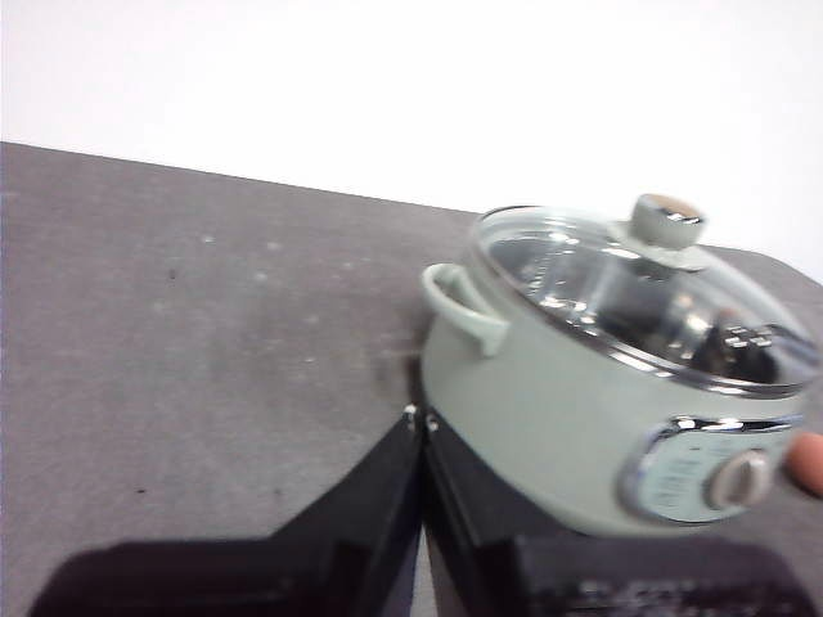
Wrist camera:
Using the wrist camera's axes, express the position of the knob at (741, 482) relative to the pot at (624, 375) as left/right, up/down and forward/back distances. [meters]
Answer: 0.071 m to the right; 0.061 m down; 0.021 m forward
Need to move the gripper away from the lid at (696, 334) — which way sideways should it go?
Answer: left
